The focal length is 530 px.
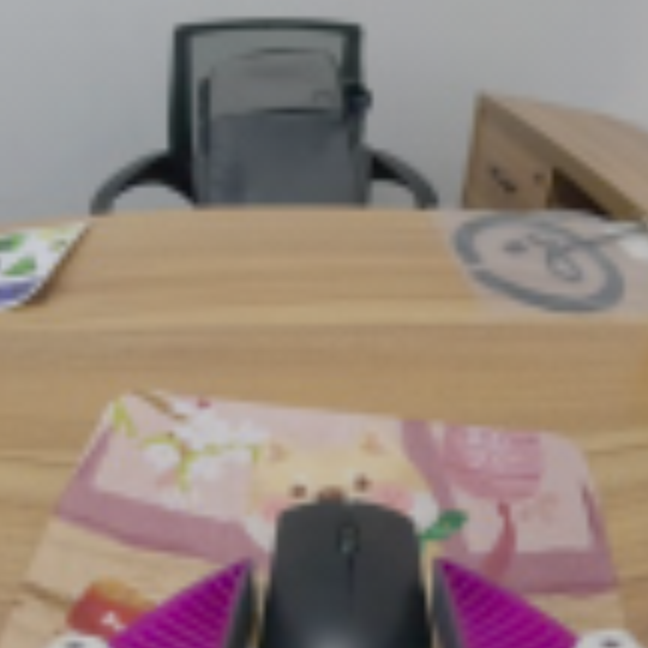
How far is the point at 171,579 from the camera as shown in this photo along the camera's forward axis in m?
0.19

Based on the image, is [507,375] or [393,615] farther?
[507,375]

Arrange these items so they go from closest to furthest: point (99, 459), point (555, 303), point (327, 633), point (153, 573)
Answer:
1. point (327, 633)
2. point (153, 573)
3. point (99, 459)
4. point (555, 303)

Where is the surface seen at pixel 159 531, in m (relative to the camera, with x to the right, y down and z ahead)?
(-0.072, 0.087, 0.204)

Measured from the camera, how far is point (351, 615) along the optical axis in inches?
5.99

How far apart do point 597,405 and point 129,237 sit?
38.1 centimetres

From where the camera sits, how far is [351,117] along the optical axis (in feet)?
3.26

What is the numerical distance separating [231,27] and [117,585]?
1.14 meters

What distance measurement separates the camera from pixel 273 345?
1.039 feet

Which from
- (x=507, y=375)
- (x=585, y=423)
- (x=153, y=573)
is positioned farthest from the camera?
(x=507, y=375)

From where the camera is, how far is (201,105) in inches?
37.75

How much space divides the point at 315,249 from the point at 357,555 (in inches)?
10.95

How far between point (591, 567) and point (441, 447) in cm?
9.5

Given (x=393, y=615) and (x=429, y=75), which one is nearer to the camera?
(x=393, y=615)

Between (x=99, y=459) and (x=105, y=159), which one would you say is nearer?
(x=99, y=459)

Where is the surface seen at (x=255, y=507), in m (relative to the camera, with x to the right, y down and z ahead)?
(-0.031, 0.079, 0.218)

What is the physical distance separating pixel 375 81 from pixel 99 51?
32.20 inches

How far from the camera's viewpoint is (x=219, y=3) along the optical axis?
4.100ft

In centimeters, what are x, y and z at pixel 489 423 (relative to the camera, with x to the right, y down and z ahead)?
(8.9, 5.2, 27.0)

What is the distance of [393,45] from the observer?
1353 millimetres

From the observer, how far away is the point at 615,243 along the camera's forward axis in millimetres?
475

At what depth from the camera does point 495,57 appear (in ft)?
4.50

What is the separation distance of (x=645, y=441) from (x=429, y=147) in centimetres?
142.0
